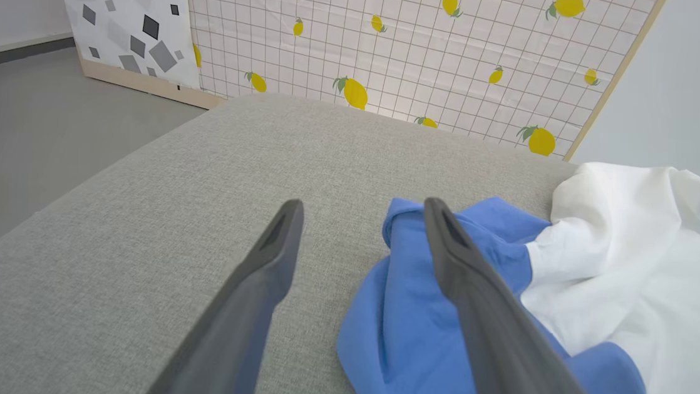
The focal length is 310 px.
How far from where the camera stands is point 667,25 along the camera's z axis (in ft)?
2.52

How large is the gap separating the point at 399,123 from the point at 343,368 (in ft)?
1.15

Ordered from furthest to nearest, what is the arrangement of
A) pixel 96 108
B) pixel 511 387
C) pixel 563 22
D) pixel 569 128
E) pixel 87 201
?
pixel 96 108 > pixel 569 128 > pixel 563 22 > pixel 87 201 > pixel 511 387

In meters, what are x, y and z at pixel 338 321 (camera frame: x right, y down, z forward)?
(-0.007, 0.077, 0.193)

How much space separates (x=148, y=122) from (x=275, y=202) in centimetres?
99.8

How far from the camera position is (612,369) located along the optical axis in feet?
0.52

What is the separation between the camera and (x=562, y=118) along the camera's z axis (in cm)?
84.1

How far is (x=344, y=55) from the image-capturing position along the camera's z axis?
2.909ft

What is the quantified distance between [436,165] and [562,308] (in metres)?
0.19

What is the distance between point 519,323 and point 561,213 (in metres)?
0.27

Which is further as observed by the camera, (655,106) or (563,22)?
(655,106)

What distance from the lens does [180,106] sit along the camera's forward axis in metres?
1.11

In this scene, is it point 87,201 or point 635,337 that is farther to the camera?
point 87,201

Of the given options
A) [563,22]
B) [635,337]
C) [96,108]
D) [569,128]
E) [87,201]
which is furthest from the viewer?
[96,108]

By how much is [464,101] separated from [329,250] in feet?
2.65

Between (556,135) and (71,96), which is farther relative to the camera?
(71,96)

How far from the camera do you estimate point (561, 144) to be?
0.88 metres

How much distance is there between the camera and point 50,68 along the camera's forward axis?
1.22 m

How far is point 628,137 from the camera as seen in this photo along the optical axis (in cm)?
96.6

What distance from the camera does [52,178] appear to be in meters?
0.75

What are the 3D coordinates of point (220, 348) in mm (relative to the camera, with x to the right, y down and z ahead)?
(-26, 30, 61)

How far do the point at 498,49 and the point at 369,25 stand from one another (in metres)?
0.35

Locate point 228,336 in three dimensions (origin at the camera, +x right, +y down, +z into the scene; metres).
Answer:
(-0.025, 0.029, 0.063)
